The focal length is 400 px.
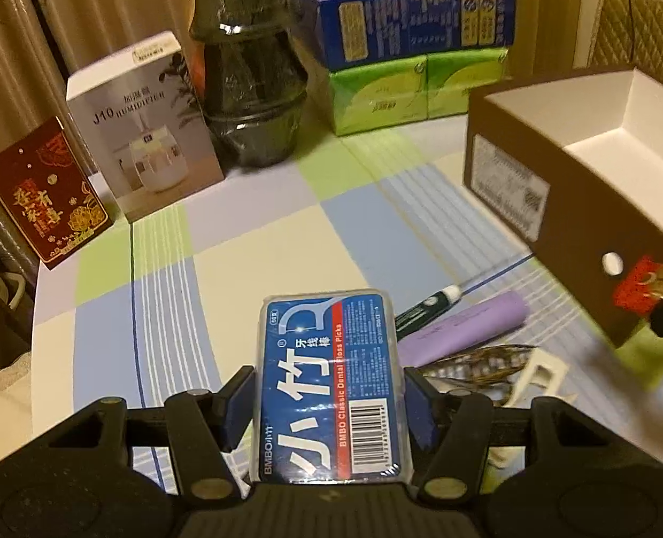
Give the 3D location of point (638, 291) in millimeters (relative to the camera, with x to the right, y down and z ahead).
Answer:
(172, 12, 175)

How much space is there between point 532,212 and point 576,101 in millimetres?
215

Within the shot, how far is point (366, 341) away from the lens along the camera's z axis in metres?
0.141

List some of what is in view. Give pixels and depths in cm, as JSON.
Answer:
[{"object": "pen", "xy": [431, 304], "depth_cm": 31.7}, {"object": "purple tube", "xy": [466, 328], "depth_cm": 28.6}, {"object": "blue floss-pick box", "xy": [332, 382], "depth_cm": 13.3}, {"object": "hair clip", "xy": [482, 368], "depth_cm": 24.8}]

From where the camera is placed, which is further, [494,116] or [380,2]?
[380,2]

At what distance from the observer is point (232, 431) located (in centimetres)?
10.7

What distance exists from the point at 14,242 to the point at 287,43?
4.515ft

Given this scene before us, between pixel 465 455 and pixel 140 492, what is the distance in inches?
2.39

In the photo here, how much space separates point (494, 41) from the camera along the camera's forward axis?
45.5 centimetres

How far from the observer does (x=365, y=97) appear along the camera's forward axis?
18.43 inches

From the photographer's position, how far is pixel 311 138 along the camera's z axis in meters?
0.518

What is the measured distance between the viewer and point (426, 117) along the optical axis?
514mm

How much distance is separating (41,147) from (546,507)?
46.9 cm

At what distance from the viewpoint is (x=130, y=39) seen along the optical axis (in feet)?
3.391

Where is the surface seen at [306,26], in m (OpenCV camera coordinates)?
(-0.032, -0.308, 0.439)

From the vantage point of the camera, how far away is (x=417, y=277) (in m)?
0.347

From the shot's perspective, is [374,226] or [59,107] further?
[59,107]

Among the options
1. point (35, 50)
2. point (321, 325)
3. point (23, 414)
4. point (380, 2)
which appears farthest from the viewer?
point (35, 50)
